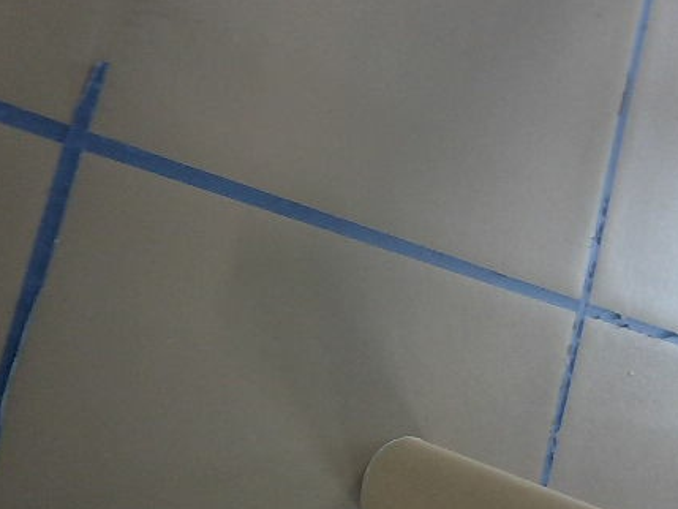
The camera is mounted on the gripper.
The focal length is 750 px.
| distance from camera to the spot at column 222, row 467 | 0.426m. |
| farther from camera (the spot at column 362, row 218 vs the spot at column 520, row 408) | The spot at column 520, row 408. |
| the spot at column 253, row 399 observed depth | 0.435m. |
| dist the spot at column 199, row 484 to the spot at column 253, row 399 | 0.056m. |
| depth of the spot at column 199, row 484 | 0.419m. |
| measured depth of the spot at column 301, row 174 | 0.449m. |
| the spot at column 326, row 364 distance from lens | 0.462m. |
